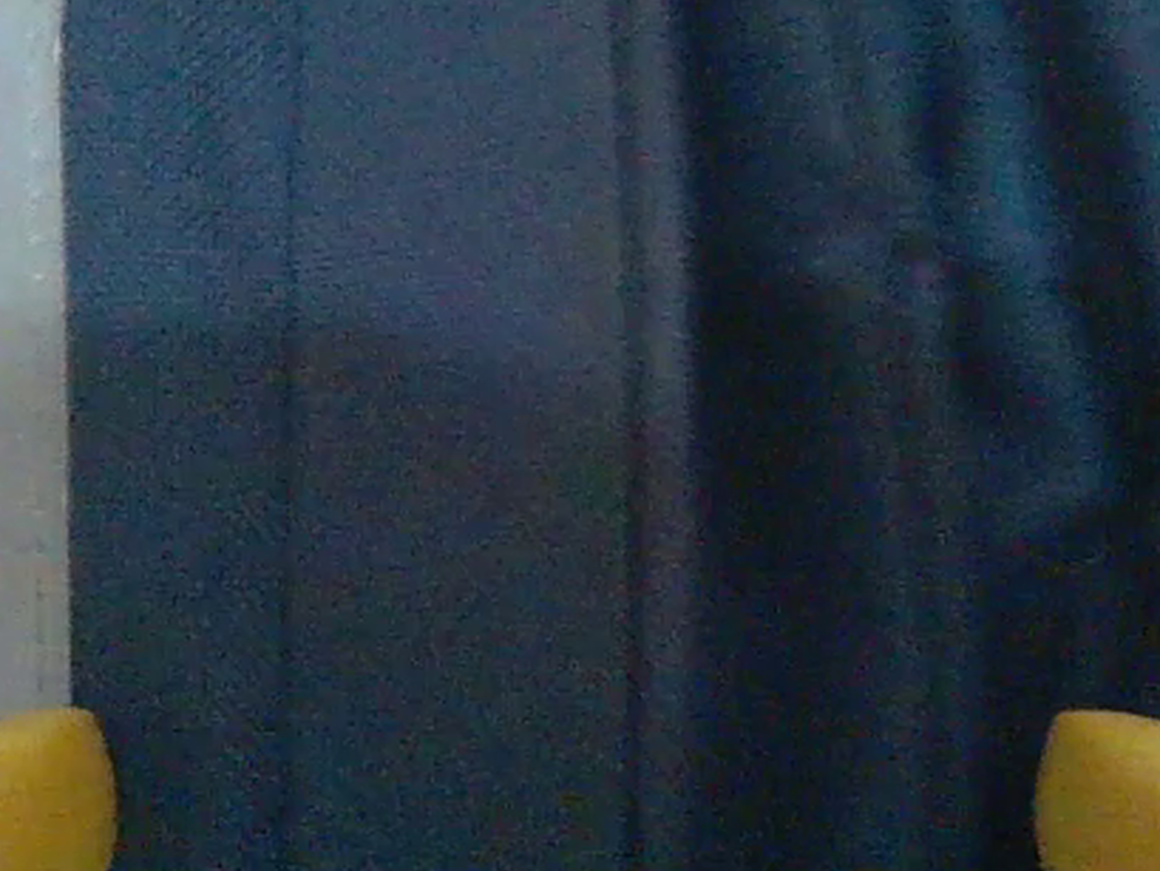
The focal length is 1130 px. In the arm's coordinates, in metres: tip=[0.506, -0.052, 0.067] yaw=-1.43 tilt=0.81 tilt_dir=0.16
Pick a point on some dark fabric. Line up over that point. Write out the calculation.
Dark fabric: at (503, 296)
Where the gripper would land: (570, 767)
Error right in the picture ≈ -0.006 m
Error up in the picture ≈ 0.037 m
Picture right, in the arm's axes = (cos(yaw), sin(yaw)) = (cos(-1.43), sin(-1.43)) = (0.140, -0.990)
Picture up, in the arm's axes = (-sin(yaw), cos(yaw)) = (0.990, 0.140)
Move = error right * picture right + error up * picture up = -0.006 * (0.140, -0.990) + 0.037 * (0.990, 0.140) = (0.036, 0.011) m
Target = tip + move = (0.506, -0.052) + (0.036, 0.011) = (0.542, -0.041) m
Distance to move = sqrt(0.036^2 + 0.011^2) = 0.038 m
Lined up to begin with (within 0.02 m)? 0.038 >= 0.02, so no
